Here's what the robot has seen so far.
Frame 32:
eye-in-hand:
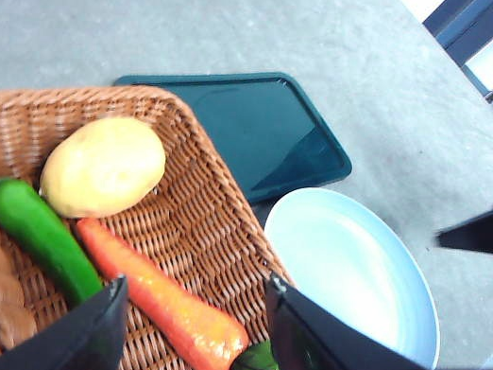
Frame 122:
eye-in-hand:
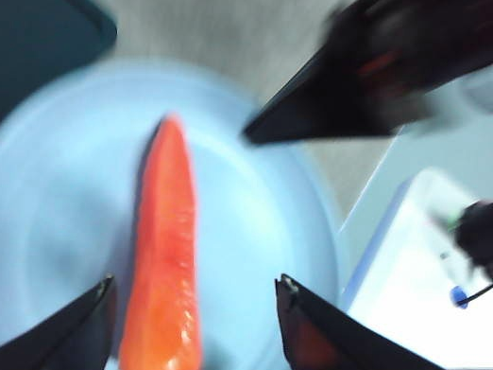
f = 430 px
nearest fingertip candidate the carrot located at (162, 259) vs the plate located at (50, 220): the carrot
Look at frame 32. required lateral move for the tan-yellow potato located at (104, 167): left
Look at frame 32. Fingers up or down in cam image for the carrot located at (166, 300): down
